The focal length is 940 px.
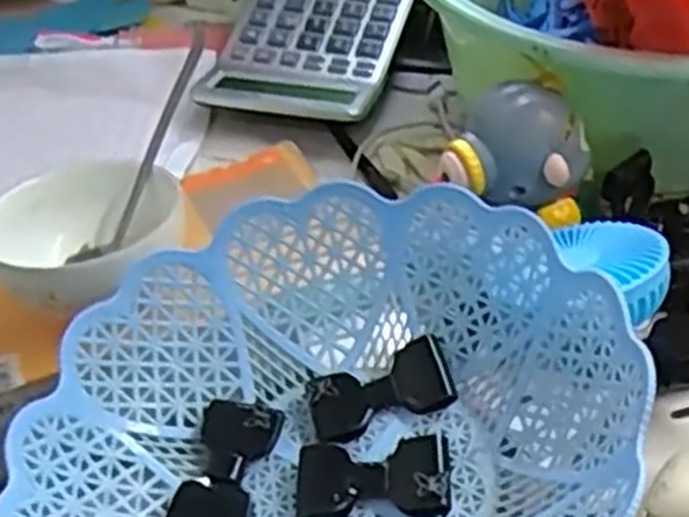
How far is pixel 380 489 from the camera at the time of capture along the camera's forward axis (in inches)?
15.39

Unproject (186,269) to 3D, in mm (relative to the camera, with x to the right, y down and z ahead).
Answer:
(-73, 5, 441)

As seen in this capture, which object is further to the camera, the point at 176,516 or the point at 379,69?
the point at 379,69

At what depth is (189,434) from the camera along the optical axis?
43.2cm

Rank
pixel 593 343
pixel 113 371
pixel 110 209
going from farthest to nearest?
pixel 110 209 > pixel 113 371 > pixel 593 343

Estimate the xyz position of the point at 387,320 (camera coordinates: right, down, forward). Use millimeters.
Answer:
(21, 30, 446)

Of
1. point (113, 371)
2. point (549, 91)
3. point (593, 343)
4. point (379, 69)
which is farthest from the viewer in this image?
point (379, 69)

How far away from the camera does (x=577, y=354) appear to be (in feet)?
1.265

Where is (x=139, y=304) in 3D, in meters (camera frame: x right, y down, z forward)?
(-0.093, 0.021, 0.431)

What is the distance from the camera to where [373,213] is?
0.445 metres

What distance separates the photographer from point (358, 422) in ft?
1.378

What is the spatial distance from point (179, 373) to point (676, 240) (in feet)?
0.914

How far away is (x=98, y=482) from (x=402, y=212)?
180 millimetres

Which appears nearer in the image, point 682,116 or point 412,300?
point 412,300

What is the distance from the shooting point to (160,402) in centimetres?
43.1

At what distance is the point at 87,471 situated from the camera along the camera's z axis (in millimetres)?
399

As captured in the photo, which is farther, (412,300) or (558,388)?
(412,300)

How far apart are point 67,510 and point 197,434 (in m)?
0.071

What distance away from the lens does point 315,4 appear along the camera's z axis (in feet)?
2.455

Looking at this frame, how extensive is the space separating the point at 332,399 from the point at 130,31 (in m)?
0.511

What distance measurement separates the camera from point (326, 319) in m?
0.454

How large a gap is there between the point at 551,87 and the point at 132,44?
0.428 metres

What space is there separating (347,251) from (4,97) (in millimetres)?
422
